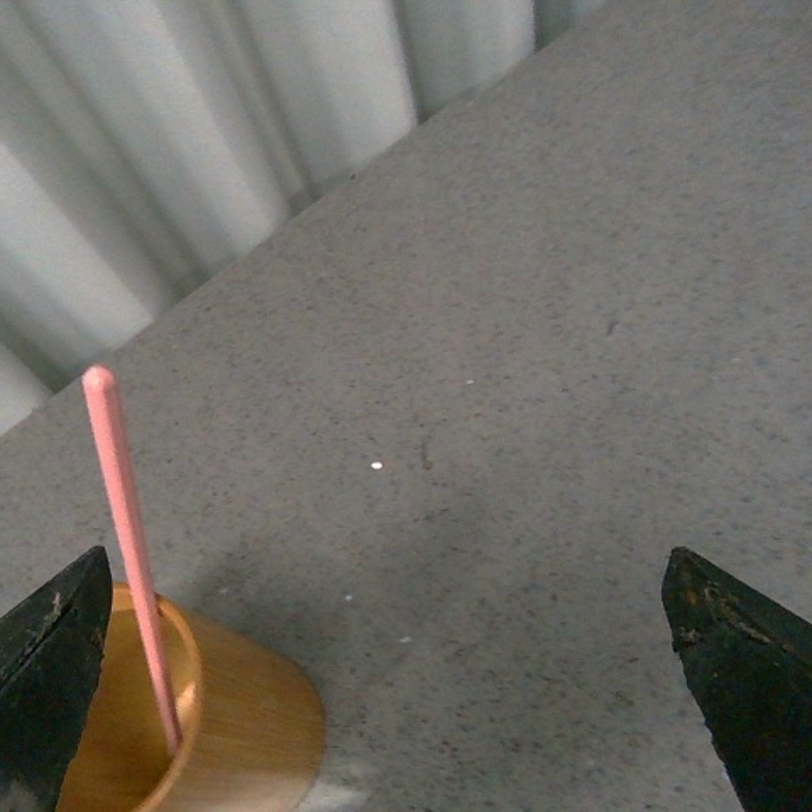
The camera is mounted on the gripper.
range to the thin pink chopstick at <100, 384> from gripper tips (cm): 9.9
